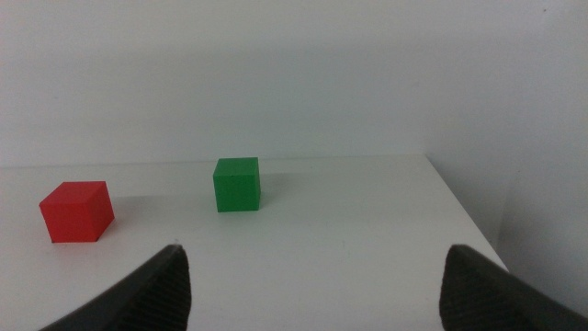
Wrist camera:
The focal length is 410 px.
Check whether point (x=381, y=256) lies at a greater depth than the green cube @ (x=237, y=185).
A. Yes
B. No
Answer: B
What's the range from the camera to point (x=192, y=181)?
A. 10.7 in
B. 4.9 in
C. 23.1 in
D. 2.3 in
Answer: C
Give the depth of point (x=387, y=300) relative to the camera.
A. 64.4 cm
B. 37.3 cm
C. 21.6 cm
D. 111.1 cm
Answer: B
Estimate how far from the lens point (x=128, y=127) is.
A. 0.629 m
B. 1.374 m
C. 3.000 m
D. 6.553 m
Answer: A
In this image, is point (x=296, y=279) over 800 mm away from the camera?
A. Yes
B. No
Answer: B
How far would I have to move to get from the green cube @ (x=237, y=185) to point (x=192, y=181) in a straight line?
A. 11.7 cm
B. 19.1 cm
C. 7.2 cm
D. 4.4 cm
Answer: A
